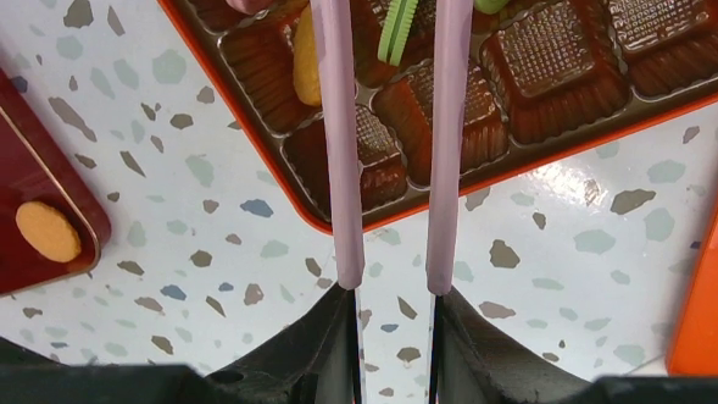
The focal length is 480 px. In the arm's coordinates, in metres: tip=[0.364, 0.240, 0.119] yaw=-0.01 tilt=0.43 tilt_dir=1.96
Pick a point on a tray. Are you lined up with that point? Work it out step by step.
Tray: pixel (632, 27)
Spot straight below the gripper: (417, 220)
Offset right in the picture ≈ 0.078 m
Offset up in the picture ≈ 0.069 m
Picture right, in the arm's axes = (cos(yaw), sin(yaw)) = (cos(-0.01), sin(-0.01)) = (1.000, -0.010)
Picture up, in the arm's axes = (-sin(yaw), cos(yaw)) = (0.010, 1.000)
Move = offset right · picture right + offset up · picture up = 0.078 · (1.000, -0.010) + 0.069 · (0.010, 1.000) = (0.079, 0.068) m
Goal = tip + move = (0.364, 0.240) + (0.079, 0.068) = (0.443, 0.308) m
Length of the move = √(0.079² + 0.068²) = 0.104 m
Lined up (within 0.02 m)? 0.104 ≥ 0.02, so no
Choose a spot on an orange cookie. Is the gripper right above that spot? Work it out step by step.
Orange cookie: pixel (42, 225)
Spot straight below the gripper: (417, 220)
Offset right in the picture ≈ -0.246 m
Offset up in the picture ≈ -0.051 m
Picture right, in the arm's axes = (cos(yaw), sin(yaw)) = (cos(-0.01), sin(-0.01)) = (1.000, -0.010)
Picture up, in the arm's axes = (-sin(yaw), cos(yaw)) = (0.010, 1.000)
Move = offset right · picture right + offset up · picture up = -0.246 · (1.000, -0.010) + (-0.051) · (0.010, 1.000) = (-0.247, -0.049) m
Goal = tip + move = (0.364, 0.240) + (-0.247, -0.049) = (0.117, 0.191) m
Length of the move = √((-0.247)² + (-0.049)²) = 0.252 m
Lined up (within 0.02 m)? 0.252 ≥ 0.02, so no
